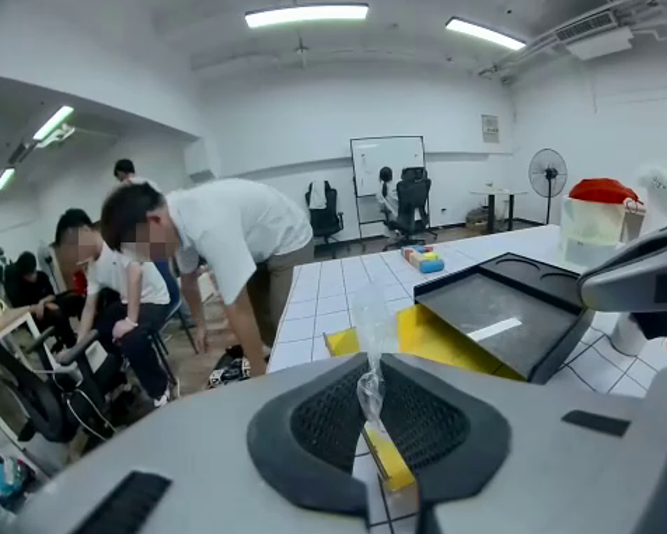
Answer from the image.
Q: Does the spot at pixel column 456, row 121 appear deeper in the image than the black container at column 503, row 313? (Y/N)
A: Y
Q: The yellow package at column 444, row 337 or the spot at pixel column 231, row 128, farther from camera? Use a full sentence.
A: Ranking the yellow package at column 444, row 337 and the spot at pixel column 231, row 128 by depth, the farther comes out as the spot at pixel column 231, row 128.
Q: camera to the spot at pixel column 557, row 143 distance pls
Roughly is fine. Use a full sentence.
A: The camera is separated from the spot at pixel column 557, row 143 by 7 ft.
